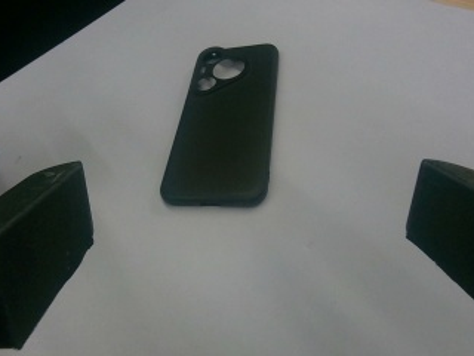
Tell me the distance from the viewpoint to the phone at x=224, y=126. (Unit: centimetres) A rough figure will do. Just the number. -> 25
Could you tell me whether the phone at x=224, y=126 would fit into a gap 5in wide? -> yes
